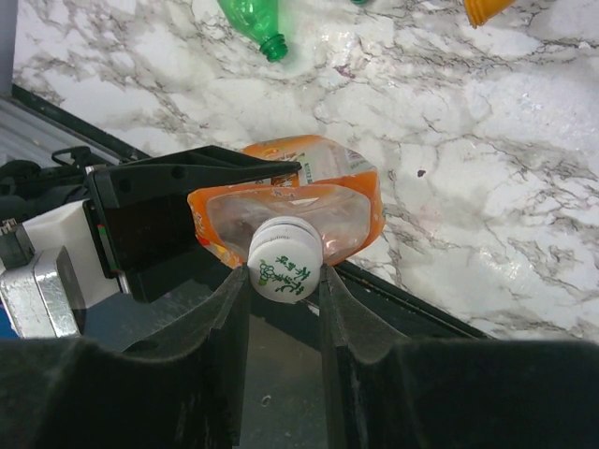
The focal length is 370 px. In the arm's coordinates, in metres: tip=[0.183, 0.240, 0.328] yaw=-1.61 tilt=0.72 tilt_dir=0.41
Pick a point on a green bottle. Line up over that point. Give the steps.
Green bottle: pixel (255, 18)
Spot straight below the gripper: (288, 275)
Error right in the picture ≈ -0.146 m
Error up in the picture ≈ 0.183 m
Picture right, in the arm's axes = (cos(yaw), sin(yaw)) = (cos(-1.61), sin(-1.61)) = (-0.039, -0.999)
Picture up, in the arm's axes = (-sin(yaw), cos(yaw)) = (0.999, -0.039)
Move = error right · picture right + error up · picture up = -0.146 · (-0.039, -0.999) + 0.183 · (0.999, -0.039) = (0.189, 0.139) m
Goal = tip + move = (0.183, 0.240) + (0.189, 0.139) = (0.372, 0.379) m
Length of the move = √(0.189² + 0.139²) = 0.235 m
Lined up before moving (within 0.02 m)? 0.235 ≥ 0.02, so no
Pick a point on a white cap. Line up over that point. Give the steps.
White cap: pixel (285, 247)
Spot straight below the gripper: (288, 275)
Error right in the picture ≈ 0.002 m
Error up in the picture ≈ 0.013 m
Picture right, in the arm's axes = (cos(yaw), sin(yaw)) = (cos(-1.61), sin(-1.61)) = (-0.039, -0.999)
Picture up, in the arm's axes = (-sin(yaw), cos(yaw)) = (0.999, -0.039)
Move = error right · picture right + error up · picture up = 0.002 · (-0.039, -0.999) + 0.013 · (0.999, -0.039) = (0.013, -0.003) m
Goal = tip + move = (0.183, 0.240) + (0.013, -0.003) = (0.196, 0.237) m
Length of the move = √(0.013² + (-0.003)²) = 0.013 m
Lined up before moving (within 0.02 m)? 0.013 < 0.02, so yes
